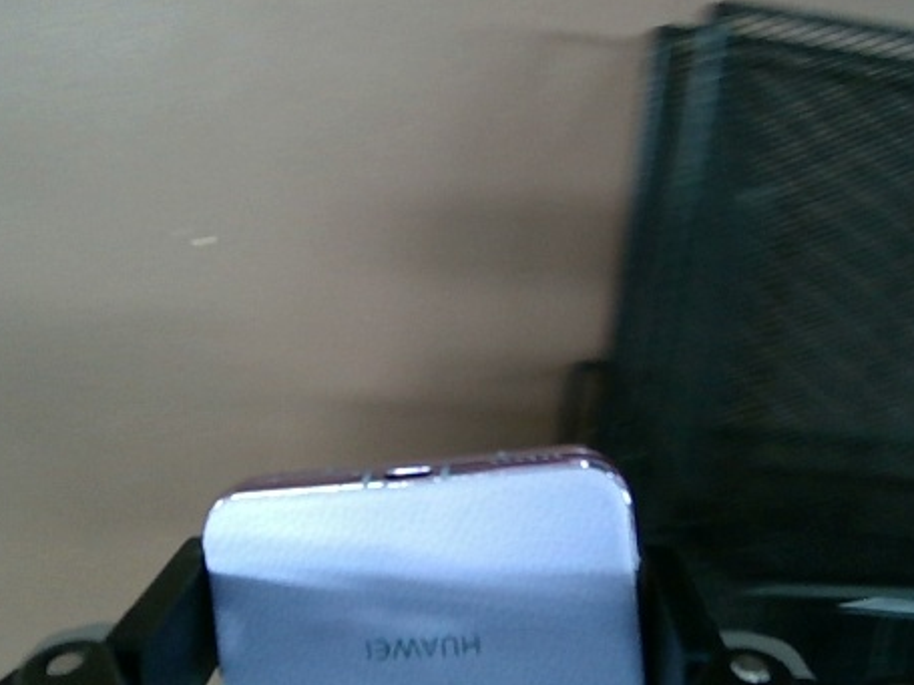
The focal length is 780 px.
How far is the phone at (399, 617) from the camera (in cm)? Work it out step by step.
Real size ≈ 7.3 cm
Edges: (217, 629), (636, 602)
Apparent size = √((636 − 217)² + (629 − 602)²) = 420 px
Depth = focal length × real size / apparent size = 780 × 7.3 / 420 = 13.6 cm
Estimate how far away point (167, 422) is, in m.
0.32
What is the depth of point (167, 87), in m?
0.29
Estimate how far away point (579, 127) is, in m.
0.30
